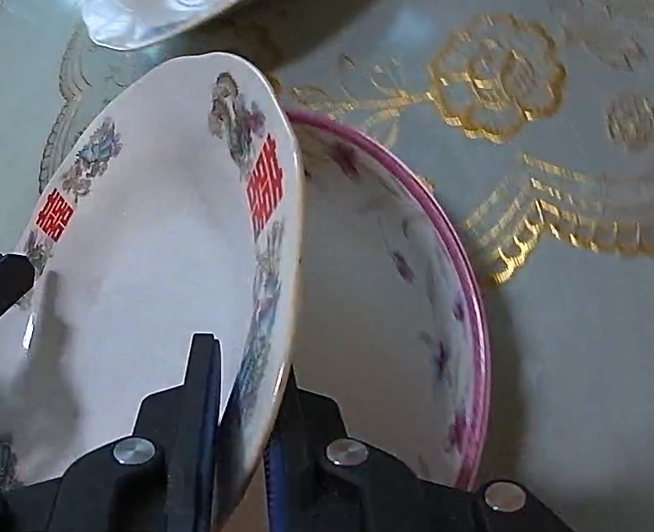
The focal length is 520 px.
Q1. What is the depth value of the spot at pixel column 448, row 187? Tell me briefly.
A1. Roughly 18.0 cm.

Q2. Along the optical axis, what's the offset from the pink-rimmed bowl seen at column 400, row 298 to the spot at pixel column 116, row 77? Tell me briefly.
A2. Roughly 12.8 cm farther from the camera.

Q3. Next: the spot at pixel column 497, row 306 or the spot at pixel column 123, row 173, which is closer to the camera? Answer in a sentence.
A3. The spot at pixel column 497, row 306 is in front.

